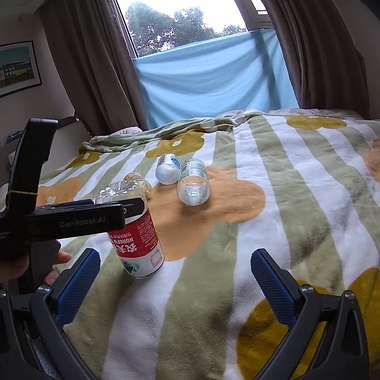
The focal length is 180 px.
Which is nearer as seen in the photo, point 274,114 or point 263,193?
point 263,193

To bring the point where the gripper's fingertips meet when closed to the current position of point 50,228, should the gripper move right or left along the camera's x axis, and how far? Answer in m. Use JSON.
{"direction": "left", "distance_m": 0.091}

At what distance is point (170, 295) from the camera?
183mm

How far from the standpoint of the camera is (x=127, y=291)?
199mm

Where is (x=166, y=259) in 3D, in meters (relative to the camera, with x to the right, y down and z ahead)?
(-0.032, 0.100, 0.244)

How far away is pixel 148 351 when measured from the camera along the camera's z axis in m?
0.127

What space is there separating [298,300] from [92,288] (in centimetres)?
26.0

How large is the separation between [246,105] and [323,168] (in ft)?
3.090

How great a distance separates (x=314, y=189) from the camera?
275 mm

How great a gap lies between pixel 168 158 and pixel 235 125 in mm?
401

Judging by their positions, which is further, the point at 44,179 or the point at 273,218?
the point at 44,179

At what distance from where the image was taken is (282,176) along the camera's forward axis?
344mm

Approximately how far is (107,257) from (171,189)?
0.223m

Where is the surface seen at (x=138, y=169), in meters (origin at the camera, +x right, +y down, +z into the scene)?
(-0.178, -0.073, 0.603)

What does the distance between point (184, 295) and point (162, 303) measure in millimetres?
27

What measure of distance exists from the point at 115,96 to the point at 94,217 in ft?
3.852

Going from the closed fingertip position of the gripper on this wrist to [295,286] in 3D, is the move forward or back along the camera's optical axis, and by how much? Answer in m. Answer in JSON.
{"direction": "back", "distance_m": 0.056}

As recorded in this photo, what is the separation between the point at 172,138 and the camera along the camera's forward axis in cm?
80.9

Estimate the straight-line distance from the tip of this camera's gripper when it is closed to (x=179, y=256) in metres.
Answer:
0.125

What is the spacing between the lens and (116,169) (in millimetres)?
646

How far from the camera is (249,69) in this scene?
0.957m

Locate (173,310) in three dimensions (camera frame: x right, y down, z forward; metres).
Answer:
(-0.016, 0.131, 0.163)

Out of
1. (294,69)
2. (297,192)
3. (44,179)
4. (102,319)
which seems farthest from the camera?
(294,69)

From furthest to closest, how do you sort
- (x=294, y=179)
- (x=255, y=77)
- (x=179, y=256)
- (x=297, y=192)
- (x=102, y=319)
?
(x=255, y=77)
(x=294, y=179)
(x=297, y=192)
(x=179, y=256)
(x=102, y=319)

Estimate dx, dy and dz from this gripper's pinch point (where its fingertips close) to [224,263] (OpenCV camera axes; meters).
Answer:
(0.054, 0.046, 0.078)

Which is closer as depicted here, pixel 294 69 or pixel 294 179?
pixel 294 179

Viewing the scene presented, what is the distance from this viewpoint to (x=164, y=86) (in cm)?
113.2
